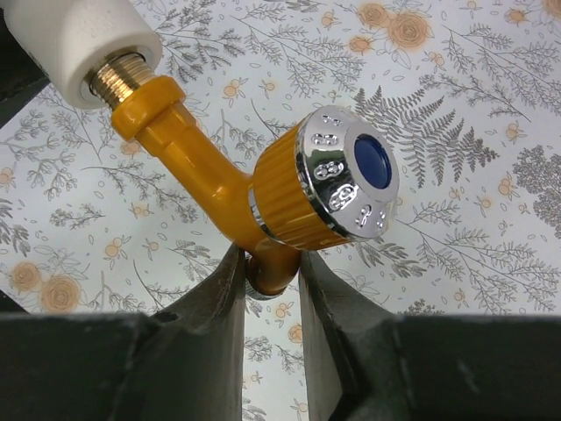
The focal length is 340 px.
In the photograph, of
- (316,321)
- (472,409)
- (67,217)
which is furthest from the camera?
(67,217)

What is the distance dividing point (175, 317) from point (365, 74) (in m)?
0.352

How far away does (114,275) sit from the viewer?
0.334 meters

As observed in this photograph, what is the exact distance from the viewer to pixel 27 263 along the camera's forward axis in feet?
1.103

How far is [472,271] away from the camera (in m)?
0.331

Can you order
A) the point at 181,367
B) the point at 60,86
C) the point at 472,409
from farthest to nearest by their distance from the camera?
the point at 60,86 → the point at 181,367 → the point at 472,409

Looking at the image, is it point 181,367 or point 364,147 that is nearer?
point 181,367

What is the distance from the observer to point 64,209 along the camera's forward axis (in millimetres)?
344

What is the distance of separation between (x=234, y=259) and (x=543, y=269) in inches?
13.63

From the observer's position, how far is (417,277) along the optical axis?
33.1 centimetres

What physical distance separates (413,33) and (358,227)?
359mm

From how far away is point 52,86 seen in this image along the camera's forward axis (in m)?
0.363

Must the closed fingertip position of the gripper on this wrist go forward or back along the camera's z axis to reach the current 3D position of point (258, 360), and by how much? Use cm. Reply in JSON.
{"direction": "forward", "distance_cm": 17.2}

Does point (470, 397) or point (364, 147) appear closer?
point (470, 397)

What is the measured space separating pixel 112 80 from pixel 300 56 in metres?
0.296

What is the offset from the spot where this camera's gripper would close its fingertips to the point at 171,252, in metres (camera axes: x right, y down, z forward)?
(-0.104, 0.022, 0.187)

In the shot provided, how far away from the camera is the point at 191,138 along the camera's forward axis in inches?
4.56

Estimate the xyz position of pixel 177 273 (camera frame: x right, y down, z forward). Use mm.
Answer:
(-99, 60, 334)

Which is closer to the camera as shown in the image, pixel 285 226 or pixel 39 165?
pixel 285 226

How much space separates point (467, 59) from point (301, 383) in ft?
1.222

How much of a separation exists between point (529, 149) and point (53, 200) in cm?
48.7

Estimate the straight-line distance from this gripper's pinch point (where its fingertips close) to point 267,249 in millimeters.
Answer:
26

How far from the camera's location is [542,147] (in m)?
0.348

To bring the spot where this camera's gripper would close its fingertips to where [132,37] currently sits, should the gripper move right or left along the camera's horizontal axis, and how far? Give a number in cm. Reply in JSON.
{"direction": "left", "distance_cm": 4.4}

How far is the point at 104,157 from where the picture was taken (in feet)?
1.152

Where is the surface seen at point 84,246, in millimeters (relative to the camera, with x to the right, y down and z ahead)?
(-193, 35, 338)

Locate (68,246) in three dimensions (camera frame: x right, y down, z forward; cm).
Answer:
(-20.9, 3.4, 33.8)
